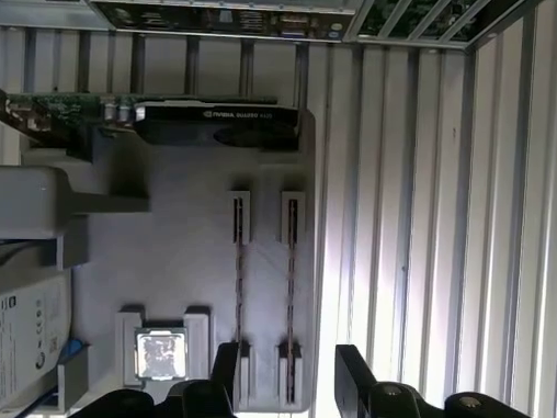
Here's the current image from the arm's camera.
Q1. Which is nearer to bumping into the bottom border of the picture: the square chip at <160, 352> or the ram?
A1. The square chip.

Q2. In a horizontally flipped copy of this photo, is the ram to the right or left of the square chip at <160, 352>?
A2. Left.

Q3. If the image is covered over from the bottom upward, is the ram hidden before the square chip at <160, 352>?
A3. No.

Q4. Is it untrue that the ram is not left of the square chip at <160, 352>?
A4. No.

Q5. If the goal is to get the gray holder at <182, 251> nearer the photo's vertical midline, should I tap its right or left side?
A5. Left.

